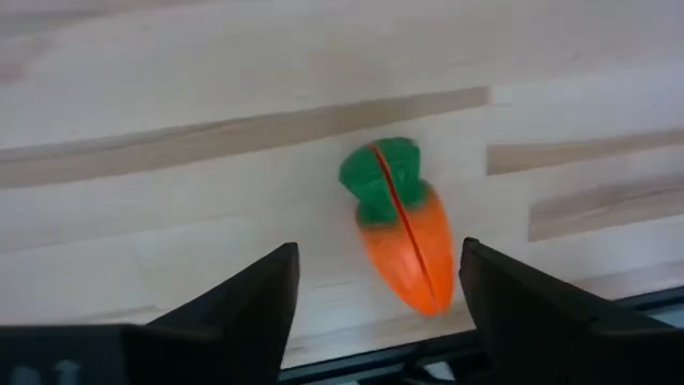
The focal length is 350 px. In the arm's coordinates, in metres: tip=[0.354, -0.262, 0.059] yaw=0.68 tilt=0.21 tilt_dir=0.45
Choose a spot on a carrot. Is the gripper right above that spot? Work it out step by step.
Carrot: at (401, 227)
Where the gripper would land: (341, 188)
Offset right in the image: about 0.017 m
Offset up in the image: about -0.004 m
Image right, in the arm's axes = (cos(yaw), sin(yaw)) = (cos(0.68), sin(0.68)) = (0.778, 0.629)
Image up, in the arm's axes = (-sin(yaw), cos(yaw)) = (-0.629, 0.778)
Move = offset right * image right + offset up * image up = 0.017 * (0.778, 0.629) + (-0.004) * (-0.629, 0.778) = (0.016, 0.008) m
Target = tip + move = (0.354, -0.262) + (0.016, 0.008) = (0.370, -0.254) m
Distance to move = sqrt(0.016^2 + 0.008^2) = 0.018 m
Lined up (within 0.02 m)? 0.018 < 0.02, so yes
